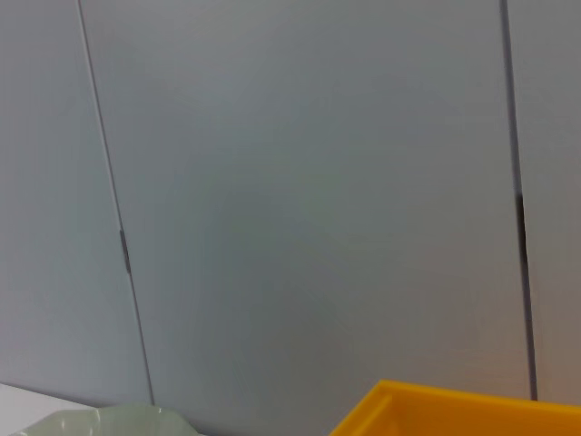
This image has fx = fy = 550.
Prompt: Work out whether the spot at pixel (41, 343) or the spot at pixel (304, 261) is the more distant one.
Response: Comparing how far the spot at pixel (41, 343) and the spot at pixel (304, 261) are from the camera, the farther is the spot at pixel (41, 343).

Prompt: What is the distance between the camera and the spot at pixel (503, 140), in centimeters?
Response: The distance from the camera to the spot at pixel (503, 140) is 37.7 cm.

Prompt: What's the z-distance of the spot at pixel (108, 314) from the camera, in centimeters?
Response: The image puts the spot at pixel (108, 314) at a depth of 62.7 cm.

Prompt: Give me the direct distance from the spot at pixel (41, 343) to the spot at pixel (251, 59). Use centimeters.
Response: The distance from the spot at pixel (41, 343) to the spot at pixel (251, 59) is 47.7 cm.

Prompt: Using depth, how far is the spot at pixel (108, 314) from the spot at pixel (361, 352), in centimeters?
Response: The distance from the spot at pixel (108, 314) to the spot at pixel (361, 352) is 31.2 cm.

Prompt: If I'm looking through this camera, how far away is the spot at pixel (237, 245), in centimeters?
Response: The spot at pixel (237, 245) lies at roughly 51.2 cm from the camera.

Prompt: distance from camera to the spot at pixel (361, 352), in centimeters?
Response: The camera depth at the spot at pixel (361, 352) is 47.0 cm.

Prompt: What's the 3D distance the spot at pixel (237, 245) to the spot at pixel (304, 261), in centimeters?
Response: The 3D distance between the spot at pixel (237, 245) and the spot at pixel (304, 261) comes to 7.1 cm.

